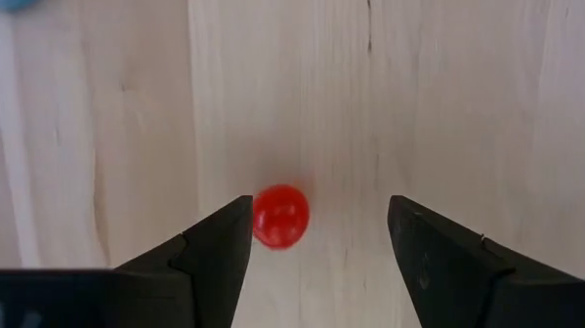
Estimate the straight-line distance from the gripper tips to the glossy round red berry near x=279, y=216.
Approximately 18mm.
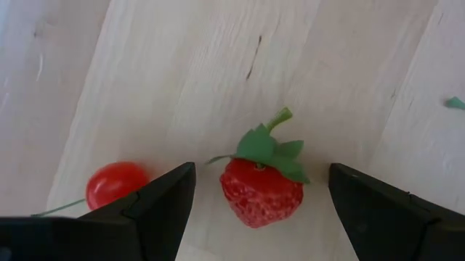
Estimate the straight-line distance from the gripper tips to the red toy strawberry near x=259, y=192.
Approximately 22mm.
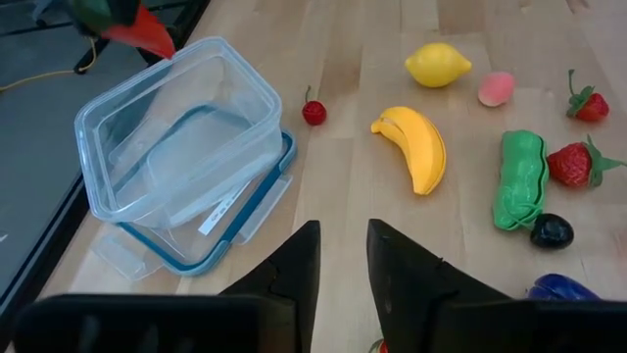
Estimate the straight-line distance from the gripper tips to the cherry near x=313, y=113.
Approximately 242mm.
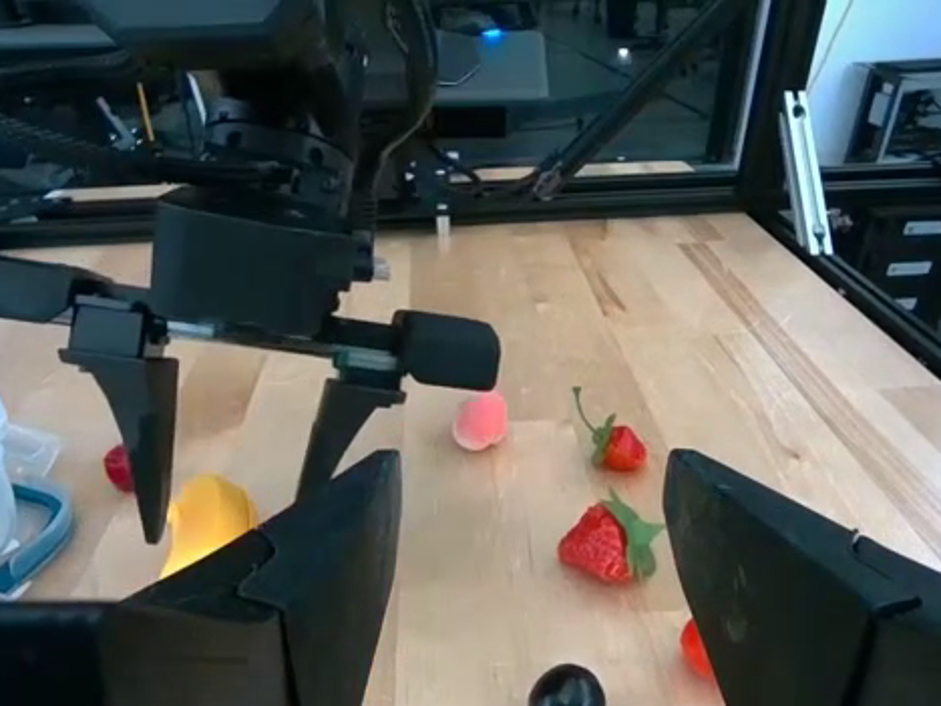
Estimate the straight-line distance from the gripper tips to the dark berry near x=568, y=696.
Approximately 140mm.
